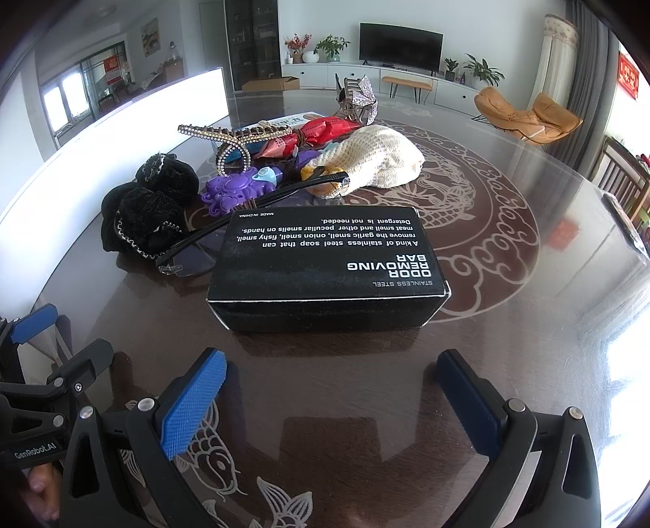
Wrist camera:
The depth at the spot at (274, 257) is 0.108 meters.
Comparing the spot at (388, 368) with the spot at (277, 455), the nearer to the camera is the spot at (277, 455).
From the camera's viewpoint, the closer of the spot at (192, 385) and the spot at (371, 346) is the spot at (192, 385).
The distance from the camera to the spot at (508, 377) is 0.104 meters.
The estimated depth of the spot at (395, 374) from the camera is 0.111 meters.
Measured in 3D, the distance from the spot at (371, 346) to the spot at (192, 385) is 0.084 meters.
The actual distance between the spot at (277, 455) and the spot at (388, 368) is close to 0.067 meters.
